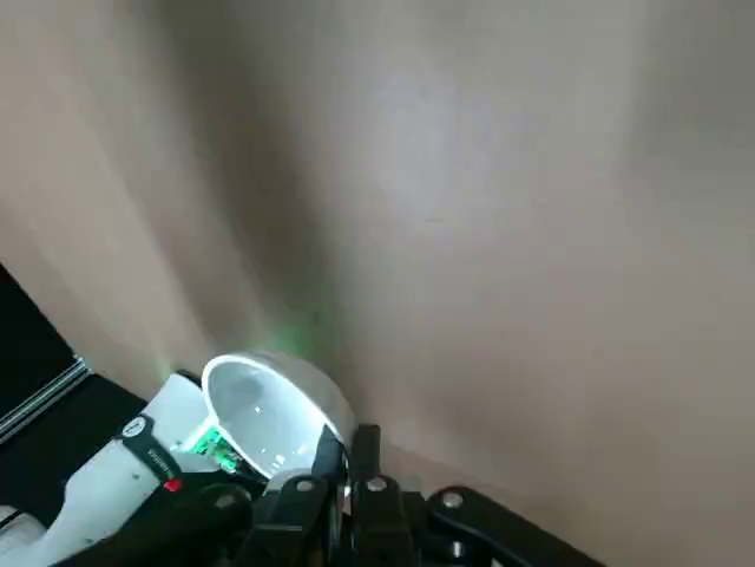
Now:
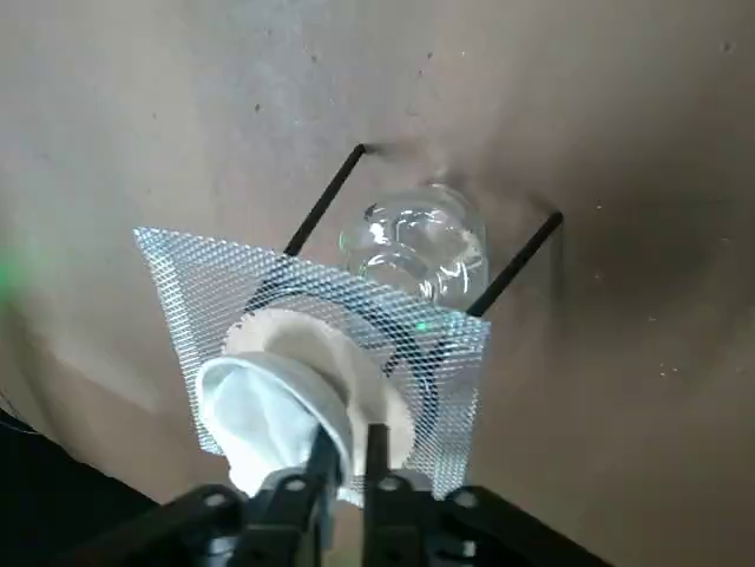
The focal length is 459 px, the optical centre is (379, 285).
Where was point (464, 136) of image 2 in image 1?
out of view
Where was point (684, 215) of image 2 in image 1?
out of view
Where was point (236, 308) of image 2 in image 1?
out of view
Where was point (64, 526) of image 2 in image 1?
out of view
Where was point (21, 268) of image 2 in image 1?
[370, 354]
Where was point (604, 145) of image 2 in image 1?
out of view
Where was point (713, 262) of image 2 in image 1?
out of view
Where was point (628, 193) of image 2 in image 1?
out of view
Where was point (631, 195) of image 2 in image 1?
out of view
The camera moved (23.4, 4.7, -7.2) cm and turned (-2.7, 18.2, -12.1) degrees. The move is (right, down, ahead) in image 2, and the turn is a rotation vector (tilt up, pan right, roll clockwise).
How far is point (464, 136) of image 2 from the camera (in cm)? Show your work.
Same point in image 1: out of view, so can't triangulate
Depth ≈ 22.4 cm
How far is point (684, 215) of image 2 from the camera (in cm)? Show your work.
Same point in image 1: out of view, so can't triangulate
Depth ≈ 20.2 cm
